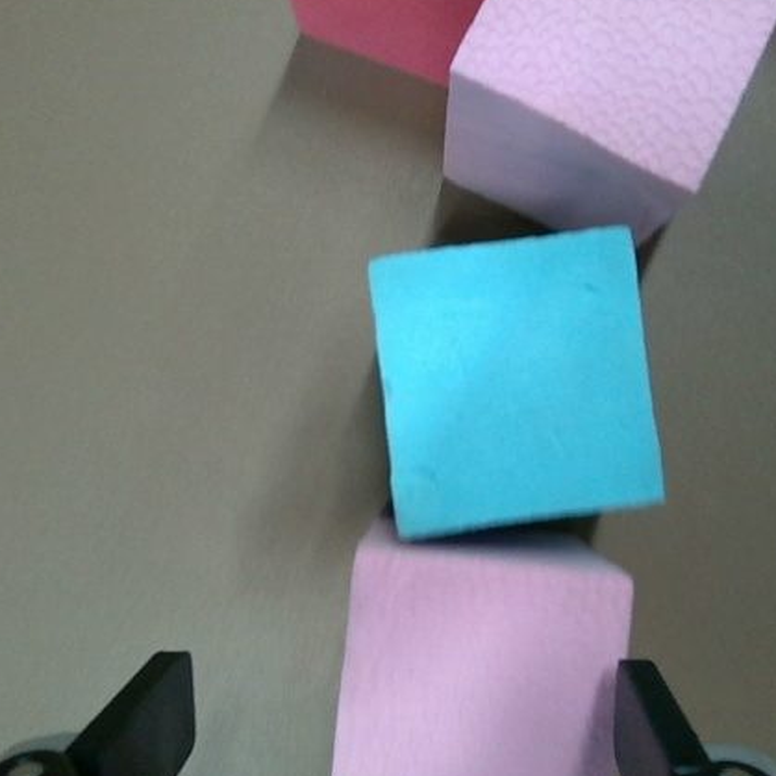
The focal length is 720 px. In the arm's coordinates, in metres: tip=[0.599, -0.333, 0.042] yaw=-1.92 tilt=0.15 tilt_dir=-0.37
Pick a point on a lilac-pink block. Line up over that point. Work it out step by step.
Lilac-pink block: at (488, 639)
Going straight down, the gripper lands at: (405, 696)
Offset right in the image: about 0.019 m
Offset up in the image: about 0.015 m
Image right, in the arm's axes = (cos(yaw), sin(yaw)) = (cos(-1.92), sin(-1.92)) = (-0.342, -0.940)
Image up, in the arm's axes = (-sin(yaw), cos(yaw)) = (0.940, -0.342)
Move = offset right * image right + offset up * image up = 0.019 * (-0.342, -0.940) + 0.015 * (0.940, -0.342) = (0.008, -0.023) m
New position = tip + move = (0.599, -0.333) + (0.008, -0.023) = (0.607, -0.356) m
Distance to move = sqrt(0.008^2 + (-0.023)^2) = 0.024 m
Lined up to begin with (within 0.02 m)? 0.024 >= 0.02, so no
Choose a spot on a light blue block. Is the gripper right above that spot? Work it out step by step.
Light blue block: at (512, 347)
Going straight down, the gripper lands at: (405, 696)
Offset right in the image: about 0.026 m
Offset up in the image: about 0.078 m
Image right, in the arm's axes = (cos(yaw), sin(yaw)) = (cos(-1.92), sin(-1.92)) = (-0.342, -0.940)
Image up, in the arm's axes = (-sin(yaw), cos(yaw)) = (0.940, -0.342)
Move = offset right * image right + offset up * image up = 0.026 * (-0.342, -0.940) + 0.078 * (0.940, -0.342) = (0.064, -0.051) m
New position = tip + move = (0.599, -0.333) + (0.064, -0.051) = (0.663, -0.384) m
Distance to move = sqrt(0.064^2 + (-0.051)^2) = 0.082 m
Lined up (within 0.02 m)? 0.082 >= 0.02, so no
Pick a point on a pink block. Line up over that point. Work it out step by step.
Pink block: at (599, 84)
Going straight down, the gripper lands at: (405, 696)
Offset right in the image: about 0.046 m
Offset up in the image: about 0.134 m
Image right, in the arm's axes = (cos(yaw), sin(yaw)) = (cos(-1.92), sin(-1.92)) = (-0.342, -0.940)
Image up, in the arm's axes = (-sin(yaw), cos(yaw)) = (0.940, -0.342)
Move = offset right * image right + offset up * image up = 0.046 * (-0.342, -0.940) + 0.134 * (0.940, -0.342) = (0.110, -0.089) m
New position = tip + move = (0.599, -0.333) + (0.110, -0.089) = (0.709, -0.422) m
Distance to move = sqrt(0.110^2 + (-0.089)^2) = 0.141 m
Lined up to begin with (within 0.02 m)? 0.141 >= 0.02, so no
